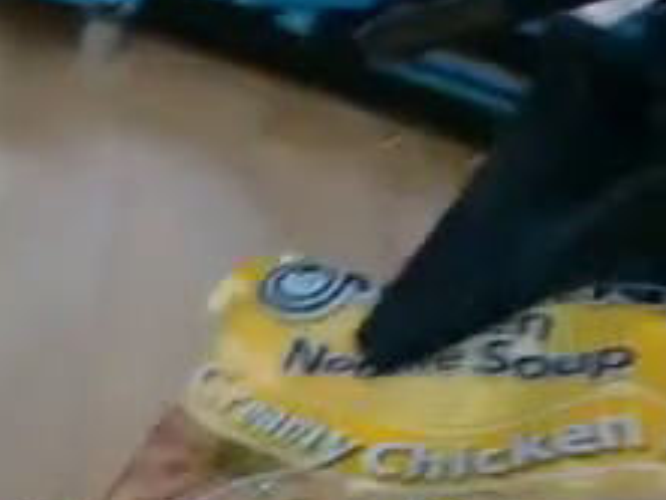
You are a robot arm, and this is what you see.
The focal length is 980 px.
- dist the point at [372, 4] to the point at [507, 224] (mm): 171
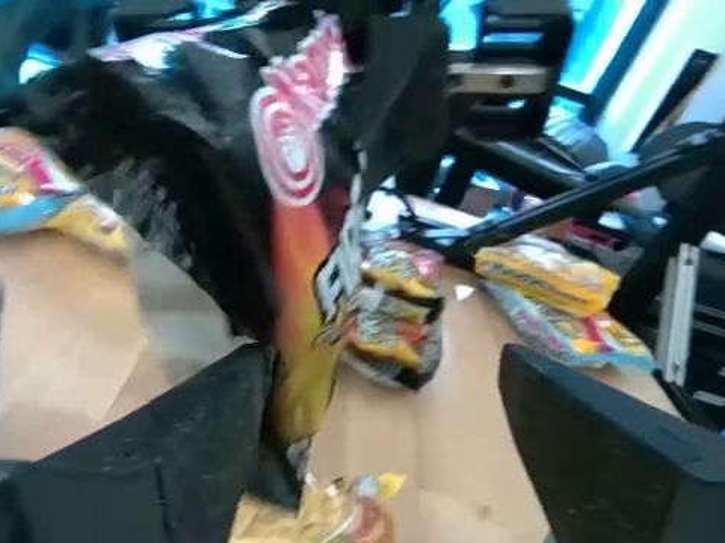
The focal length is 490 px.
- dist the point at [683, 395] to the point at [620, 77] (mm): 2843
